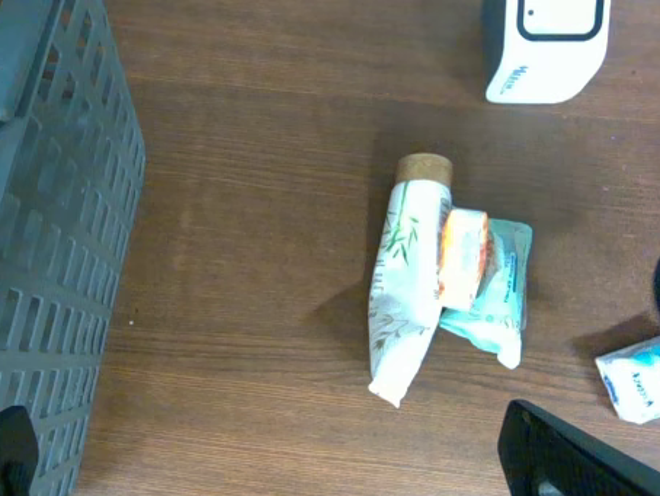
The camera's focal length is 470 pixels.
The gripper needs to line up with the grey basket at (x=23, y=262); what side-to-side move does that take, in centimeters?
Approximately 11.7 centimeters left.

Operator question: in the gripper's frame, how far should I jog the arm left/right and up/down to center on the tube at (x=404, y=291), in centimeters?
Move 10.7 centimeters right and 11.5 centimeters down.

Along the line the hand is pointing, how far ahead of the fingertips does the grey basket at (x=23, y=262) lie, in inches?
Estimated 5.1 inches.

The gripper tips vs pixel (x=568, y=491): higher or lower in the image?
The gripper tips are higher in the image.

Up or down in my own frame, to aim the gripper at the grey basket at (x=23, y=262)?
Move down.

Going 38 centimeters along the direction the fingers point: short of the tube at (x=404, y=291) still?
No

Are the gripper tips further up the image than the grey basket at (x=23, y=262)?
No.

